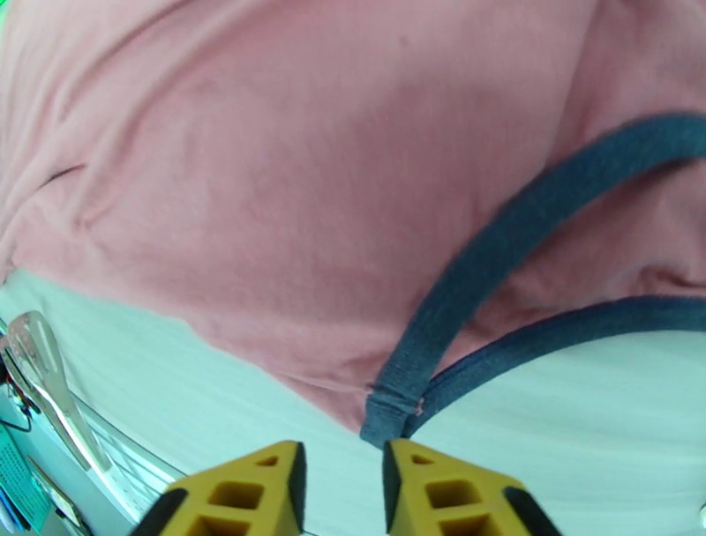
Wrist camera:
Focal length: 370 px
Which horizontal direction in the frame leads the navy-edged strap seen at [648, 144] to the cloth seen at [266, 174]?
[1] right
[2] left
2

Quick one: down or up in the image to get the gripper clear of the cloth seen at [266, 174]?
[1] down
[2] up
1

